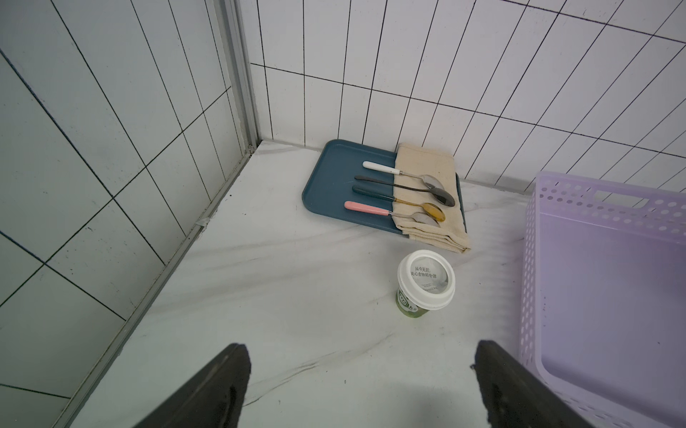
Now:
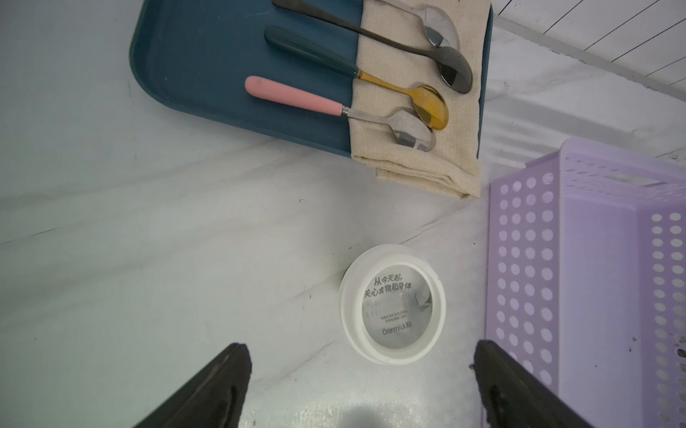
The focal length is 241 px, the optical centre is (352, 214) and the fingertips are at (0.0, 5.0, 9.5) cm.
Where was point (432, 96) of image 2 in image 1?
[433, 207]
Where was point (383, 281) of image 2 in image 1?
[420, 269]
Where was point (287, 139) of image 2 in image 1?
[363, 225]
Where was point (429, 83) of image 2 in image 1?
[431, 202]
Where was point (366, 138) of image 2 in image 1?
[402, 221]
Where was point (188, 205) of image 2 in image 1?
[315, 252]
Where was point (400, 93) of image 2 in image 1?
[417, 206]
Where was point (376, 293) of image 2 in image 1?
[417, 274]
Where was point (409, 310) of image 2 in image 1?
[436, 284]
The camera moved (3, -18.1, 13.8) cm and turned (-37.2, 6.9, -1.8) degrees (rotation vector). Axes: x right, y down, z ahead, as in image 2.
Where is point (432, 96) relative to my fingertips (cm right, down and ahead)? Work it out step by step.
Same point in image 1: (433, 207)
Lens distortion: small, but non-square pixels can throw off triangulation
Depth by eye: about 23.1 cm
Right of the camera: about 7.6 cm
Down from the camera: about -10.6 cm
From the fingertips = (right, down, depth) - fingertips = (7.6, -10.6, 23.1) - (0.0, 5.0, 9.5) = (7.6, -15.6, 13.6) cm
Between the fingers? no
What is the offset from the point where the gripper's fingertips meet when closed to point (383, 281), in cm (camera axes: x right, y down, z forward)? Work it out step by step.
Same point in image 1: (420, 269)
Lens distortion: small
Corrected for the turn = (420, 269) rotated by (37.2, -6.9, 1.8) degrees = (393, 107)
Shift in y = 107 - 281 = -174 px
Pixels from centre = 107 - 214 = -107 px
Depth = (focal length * move down - pixels from centre * move ahead) / shift = (241 * (-18.1) - (-107) * 13.8) / (-174) = (-4362.1 - (-1476.6)) / (-174) = -2885.5 / (-174) = 16.6 cm
Right of the camera: about 2.1 cm
Down from the camera: about 4.3 cm
From the fingertips = (right, down, depth) - fingertips = (2.1, 4.3, 16.6) - (0.0, 5.0, 9.5) = (2.1, -0.7, 7.1) cm
Between the fingers? no
